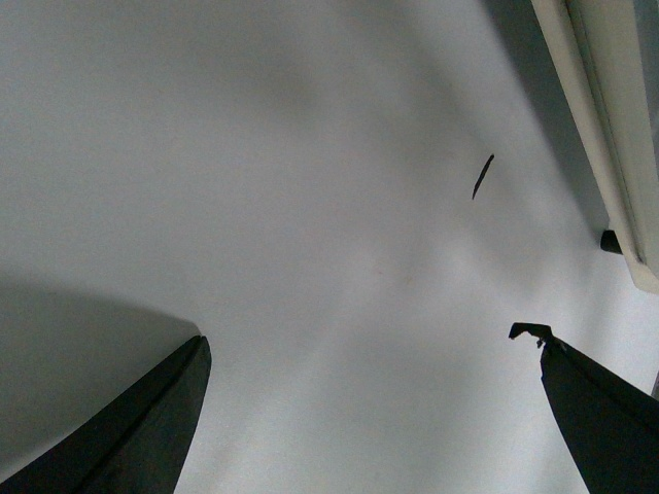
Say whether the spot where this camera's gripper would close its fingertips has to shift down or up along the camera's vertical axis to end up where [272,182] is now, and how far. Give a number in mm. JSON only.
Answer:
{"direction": "up", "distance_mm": 39}

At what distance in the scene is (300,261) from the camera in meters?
0.114

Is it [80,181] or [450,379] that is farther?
[450,379]

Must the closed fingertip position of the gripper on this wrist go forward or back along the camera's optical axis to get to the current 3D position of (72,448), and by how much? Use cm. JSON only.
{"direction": "back", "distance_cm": 3.7}

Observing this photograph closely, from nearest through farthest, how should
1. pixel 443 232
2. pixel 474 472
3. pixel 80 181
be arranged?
pixel 80 181
pixel 443 232
pixel 474 472

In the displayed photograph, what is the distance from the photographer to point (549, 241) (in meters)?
0.231

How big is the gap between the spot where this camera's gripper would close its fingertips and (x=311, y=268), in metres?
0.027

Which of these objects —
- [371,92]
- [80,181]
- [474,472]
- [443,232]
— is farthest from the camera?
[474,472]

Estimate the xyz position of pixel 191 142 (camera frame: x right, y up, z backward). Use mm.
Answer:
(-30, 24, -89)

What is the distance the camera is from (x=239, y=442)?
0.357 ft

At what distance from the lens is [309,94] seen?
10.6cm

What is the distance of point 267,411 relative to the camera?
113 millimetres

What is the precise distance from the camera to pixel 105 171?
0.261 ft

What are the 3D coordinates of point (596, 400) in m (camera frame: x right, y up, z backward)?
(0.052, -0.029, -0.080)

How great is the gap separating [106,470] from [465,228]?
146 millimetres

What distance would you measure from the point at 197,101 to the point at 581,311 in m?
0.308

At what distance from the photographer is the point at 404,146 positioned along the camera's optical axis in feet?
0.441

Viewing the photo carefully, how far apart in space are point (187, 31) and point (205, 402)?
8.4 cm

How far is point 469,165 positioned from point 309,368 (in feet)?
0.330

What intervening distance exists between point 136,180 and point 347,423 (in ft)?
0.330

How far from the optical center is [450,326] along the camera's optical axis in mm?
175

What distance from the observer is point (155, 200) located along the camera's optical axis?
0.284 feet

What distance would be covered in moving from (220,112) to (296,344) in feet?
0.212

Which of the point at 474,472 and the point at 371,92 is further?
the point at 474,472

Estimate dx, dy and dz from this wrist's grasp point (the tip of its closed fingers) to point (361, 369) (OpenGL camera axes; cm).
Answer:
(0.2, -1.8, -3.6)

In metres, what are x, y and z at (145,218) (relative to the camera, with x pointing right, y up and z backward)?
(-0.039, 0.007, -0.086)

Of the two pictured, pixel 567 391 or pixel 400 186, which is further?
pixel 400 186
